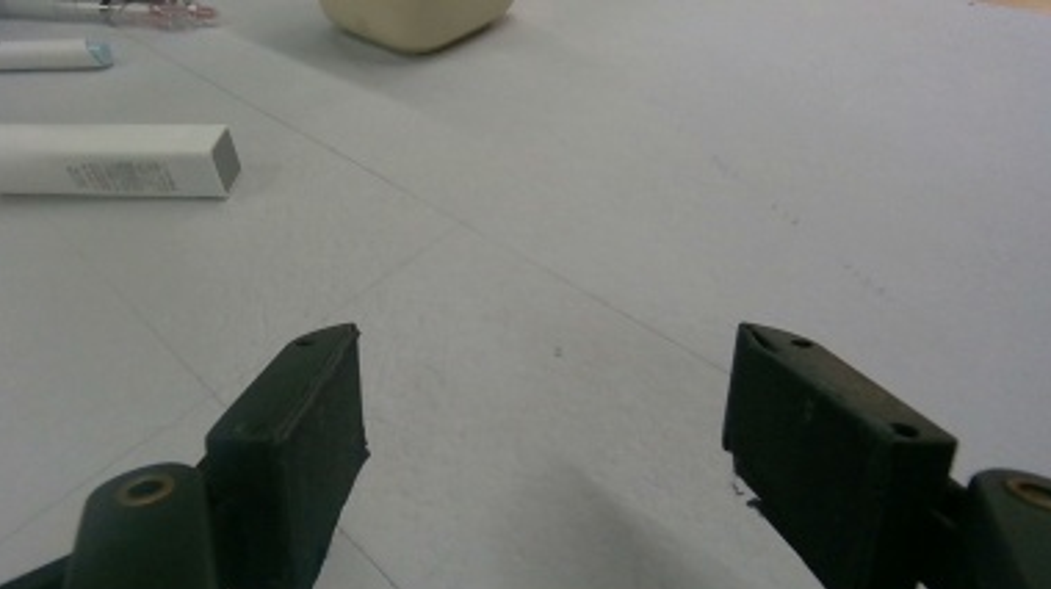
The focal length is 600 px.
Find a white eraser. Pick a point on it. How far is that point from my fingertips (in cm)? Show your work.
Where the fingertips would meet: at (538, 366), depth ≈ 11.2 cm
White eraser: at (62, 159), depth ≈ 20.0 cm
Ahead = object depth − fingertip depth = 20.0 − 11.2 = 8.8 cm
Right of the fingertips ≈ -15.3 cm
Down from the fingertips ≈ -6.4 cm
Distance = √(ahead² + right² + down²) = √(8.8² + (-15.3)² + (-6.4)²) = 18.8 cm
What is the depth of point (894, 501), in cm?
6.6
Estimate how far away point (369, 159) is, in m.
0.23
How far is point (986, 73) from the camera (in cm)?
25.9
